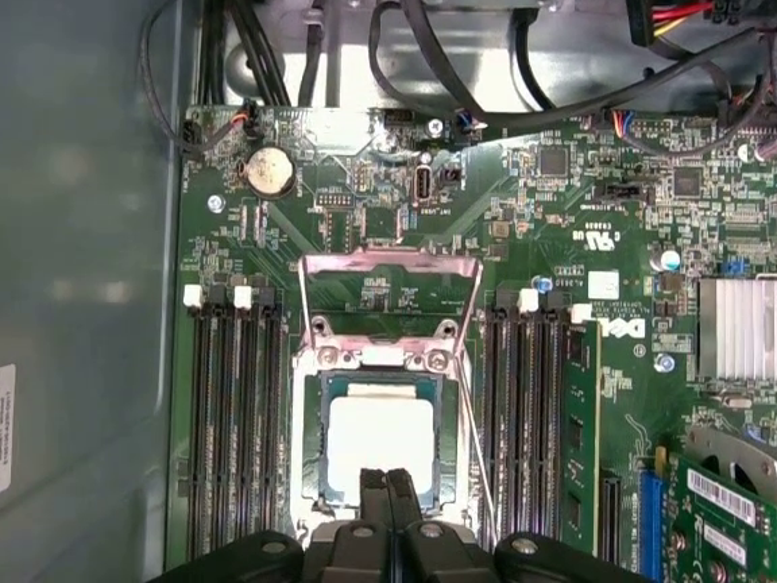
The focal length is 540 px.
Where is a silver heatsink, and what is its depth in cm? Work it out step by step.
Location: (743, 316)
Endpoints: (743, 280), (743, 378)
Apparent size = 378 − 280 = 98 px
True size ≈ 4.1 cm
Depth = focal length × true size ÷ apparent size = 540 × 4.1 ÷ 98 = 22.6 cm
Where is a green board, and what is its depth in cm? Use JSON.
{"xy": [564, 205], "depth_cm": 23.1}
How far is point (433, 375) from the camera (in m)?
0.22
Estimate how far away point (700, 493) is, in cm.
18.9
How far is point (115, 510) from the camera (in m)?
0.19
